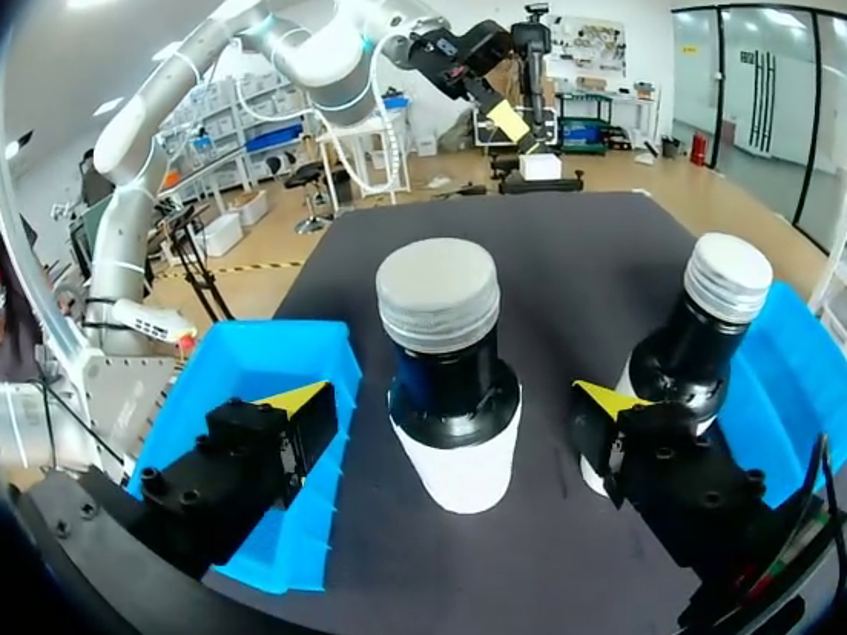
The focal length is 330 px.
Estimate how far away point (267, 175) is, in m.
3.67
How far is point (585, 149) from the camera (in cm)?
351.0
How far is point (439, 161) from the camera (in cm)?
349.3
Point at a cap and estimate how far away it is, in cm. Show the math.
Location: (439, 282)
Opposite edges: (379, 304), (498, 287)
Span in pixels = sqrt((498 - 379)^2 + (304 - 287)^2) = 120 px
Actual span: about 3.6 cm
Depth = focal length * actual span / span in pixels = 330 * 3.6 / 120 = 9.9 cm
